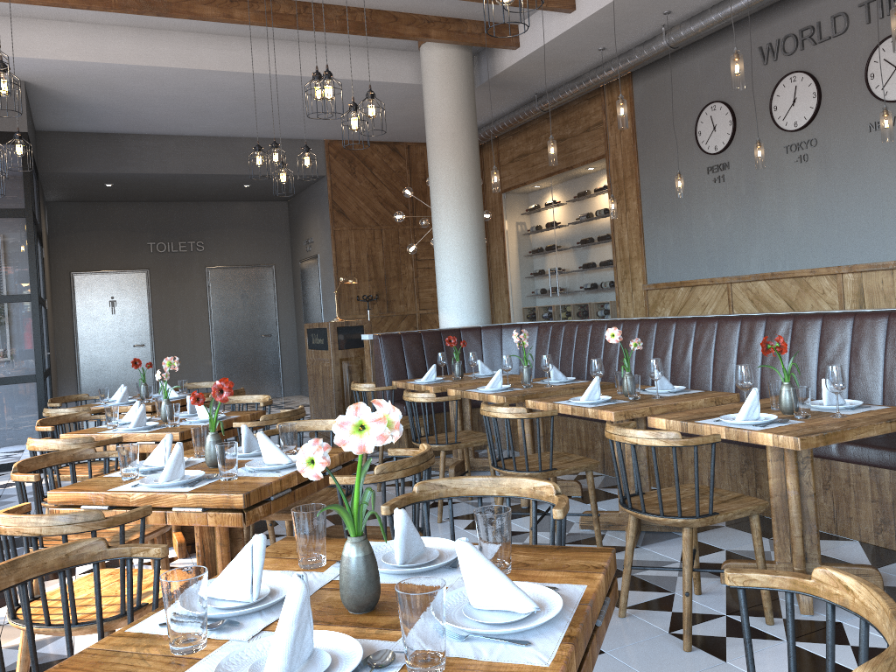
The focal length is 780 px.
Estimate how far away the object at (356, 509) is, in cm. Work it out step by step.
Endpoints: (378, 400), (349, 612)
Real size ≈ 40.3 cm
Apparent size = √((378 - 349)² + (612 - 400)²) = 214 px
Depth = focal length × real size / apparent size = 780 × 40.3 / 214 = 146.9 cm
